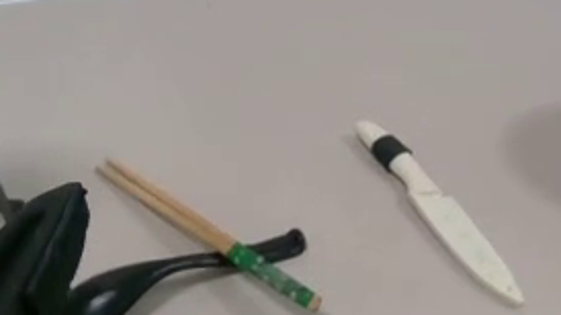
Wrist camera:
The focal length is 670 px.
Looking at this photo, is the point at (295, 48) or the point at (334, 262) farther from where the picture was taken? point at (295, 48)
Looking at this photo, is the point at (48, 221) or the point at (437, 21) farther from where the picture was taken? point at (437, 21)
Looking at this photo, is the point at (236, 221) or the point at (519, 101) farther from where the picture was taken? point at (519, 101)
Depth estimate for the point at (277, 52), please. Report lengths in centimeters. Just the number. 67.8
What is the direct line distance between the point at (437, 21) and the point at (48, 221) (centimeters)? Just the number. 66.6
what is distance between the point at (277, 52) and the point at (236, 221)
Report lengths in centimeters. Just the number. 26.6
